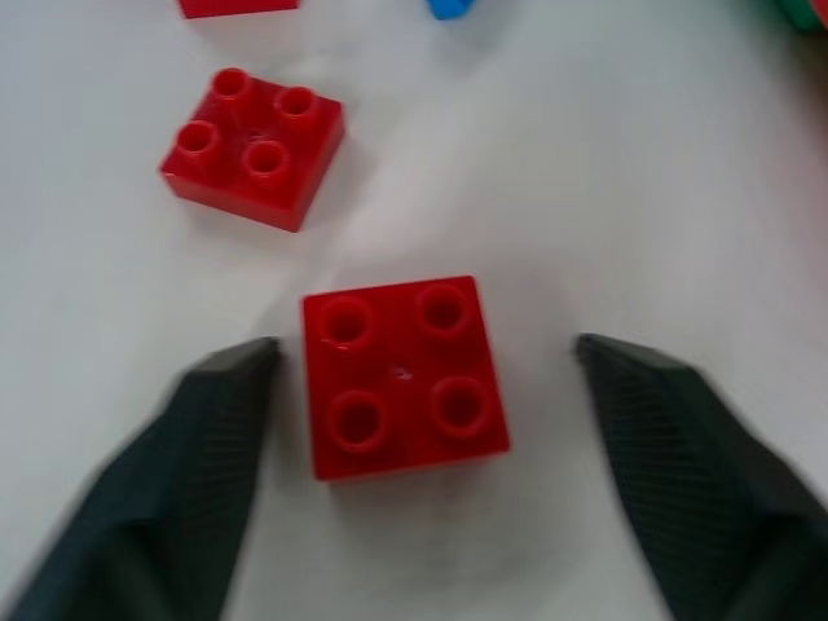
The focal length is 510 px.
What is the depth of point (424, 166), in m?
0.12
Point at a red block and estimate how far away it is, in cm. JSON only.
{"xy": [404, 393], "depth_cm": 8.5}
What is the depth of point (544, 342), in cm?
10.0
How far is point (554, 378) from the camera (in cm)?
9.8
